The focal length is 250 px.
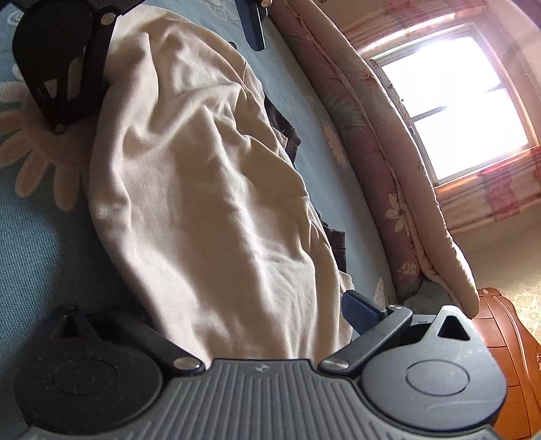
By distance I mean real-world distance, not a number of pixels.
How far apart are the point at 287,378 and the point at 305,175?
346mm

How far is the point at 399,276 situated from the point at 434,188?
65.85 inches

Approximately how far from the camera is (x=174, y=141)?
163mm

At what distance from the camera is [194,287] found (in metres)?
0.144

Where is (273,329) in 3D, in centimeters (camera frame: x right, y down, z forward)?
(0.8, 6.6, 16.2)

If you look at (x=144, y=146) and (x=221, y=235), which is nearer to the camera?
(x=144, y=146)

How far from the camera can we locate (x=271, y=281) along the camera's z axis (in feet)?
0.609

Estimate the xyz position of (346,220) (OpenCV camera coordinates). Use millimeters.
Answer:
(164, -22, 467)

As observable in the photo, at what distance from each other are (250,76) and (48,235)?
29.0cm

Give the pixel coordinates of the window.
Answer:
(453, 101)

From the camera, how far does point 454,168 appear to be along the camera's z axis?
5.983 feet

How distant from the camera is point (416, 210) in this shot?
68.7 centimetres

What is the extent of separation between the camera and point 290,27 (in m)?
0.704

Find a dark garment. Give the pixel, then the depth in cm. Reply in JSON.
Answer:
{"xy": [283, 128], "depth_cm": 33.4}

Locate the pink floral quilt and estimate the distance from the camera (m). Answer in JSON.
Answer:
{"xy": [372, 135], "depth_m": 0.697}

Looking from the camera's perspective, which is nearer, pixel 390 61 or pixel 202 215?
pixel 202 215

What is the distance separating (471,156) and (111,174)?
270.0 centimetres

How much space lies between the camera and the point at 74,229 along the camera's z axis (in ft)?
0.340

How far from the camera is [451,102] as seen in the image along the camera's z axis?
65.91 inches

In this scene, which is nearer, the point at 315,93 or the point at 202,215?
the point at 202,215
